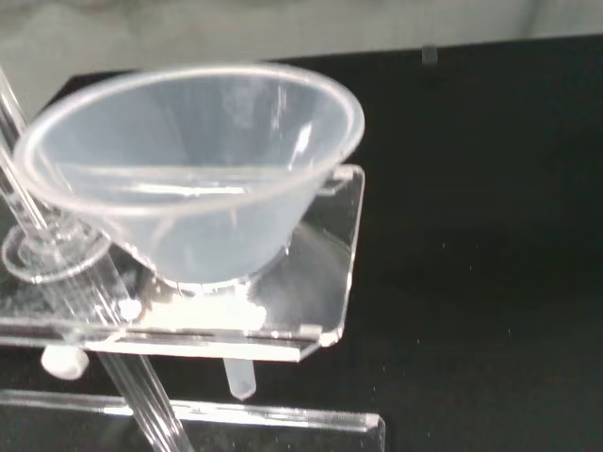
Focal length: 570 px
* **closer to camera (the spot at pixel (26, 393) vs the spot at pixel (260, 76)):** spot at pixel (260, 76)
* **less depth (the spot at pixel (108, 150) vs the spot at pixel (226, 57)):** spot at pixel (108, 150)
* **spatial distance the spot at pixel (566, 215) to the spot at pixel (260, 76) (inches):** 13.1
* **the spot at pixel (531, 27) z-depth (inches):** 40.3
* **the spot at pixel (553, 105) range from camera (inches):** 21.8
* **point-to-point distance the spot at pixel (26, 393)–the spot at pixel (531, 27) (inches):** 38.7
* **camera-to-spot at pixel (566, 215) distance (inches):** 17.2
